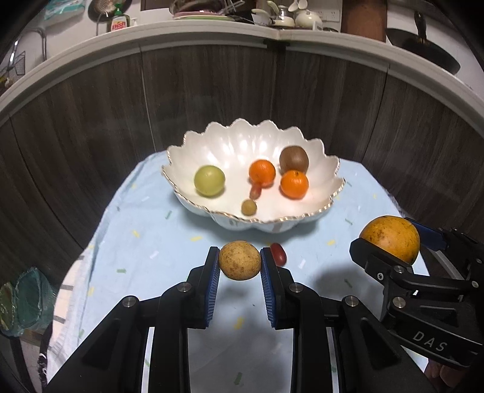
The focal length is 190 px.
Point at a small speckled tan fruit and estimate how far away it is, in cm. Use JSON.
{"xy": [239, 259], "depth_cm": 10.1}
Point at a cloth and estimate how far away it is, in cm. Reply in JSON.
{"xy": [147, 243], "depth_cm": 23.2}
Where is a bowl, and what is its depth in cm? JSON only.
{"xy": [230, 147], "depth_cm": 37.7}
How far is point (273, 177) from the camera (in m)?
0.302
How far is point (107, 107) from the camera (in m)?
0.321
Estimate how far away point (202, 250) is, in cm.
23.3
